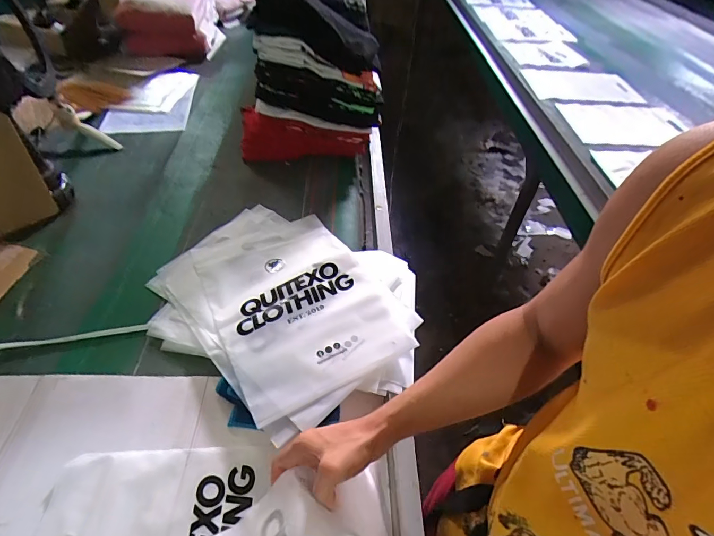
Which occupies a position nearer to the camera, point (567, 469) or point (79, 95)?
point (567, 469)

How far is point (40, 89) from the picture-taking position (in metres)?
0.842

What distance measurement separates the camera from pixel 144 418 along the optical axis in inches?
20.47

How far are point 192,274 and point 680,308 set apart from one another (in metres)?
0.642

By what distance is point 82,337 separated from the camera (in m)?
0.591

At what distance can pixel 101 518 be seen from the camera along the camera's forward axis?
0.441 meters

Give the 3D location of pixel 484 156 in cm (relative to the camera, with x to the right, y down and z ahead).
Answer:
(82.8, -72.2, 254.0)

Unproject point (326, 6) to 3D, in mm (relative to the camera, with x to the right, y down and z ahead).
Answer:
(-67, -574, 861)

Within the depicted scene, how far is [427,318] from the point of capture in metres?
1.682

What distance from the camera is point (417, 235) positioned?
2.018 meters

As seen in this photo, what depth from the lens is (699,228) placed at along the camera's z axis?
0.208m

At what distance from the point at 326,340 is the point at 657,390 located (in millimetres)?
417

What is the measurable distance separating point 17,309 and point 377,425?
603 mm

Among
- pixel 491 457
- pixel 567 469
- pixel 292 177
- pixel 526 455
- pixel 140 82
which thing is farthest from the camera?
pixel 140 82

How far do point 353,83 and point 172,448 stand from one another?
77.7 cm

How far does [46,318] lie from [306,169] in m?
0.543

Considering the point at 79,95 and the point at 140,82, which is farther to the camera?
the point at 140,82

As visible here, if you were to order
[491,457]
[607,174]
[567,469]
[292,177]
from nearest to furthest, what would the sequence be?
[567,469], [491,457], [292,177], [607,174]

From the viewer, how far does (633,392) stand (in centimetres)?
23.3

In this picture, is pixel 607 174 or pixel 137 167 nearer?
pixel 137 167

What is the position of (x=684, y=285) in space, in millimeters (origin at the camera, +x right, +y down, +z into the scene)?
(178, 10, 214)

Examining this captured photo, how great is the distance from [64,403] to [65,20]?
53.34 inches

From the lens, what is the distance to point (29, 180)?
0.685m
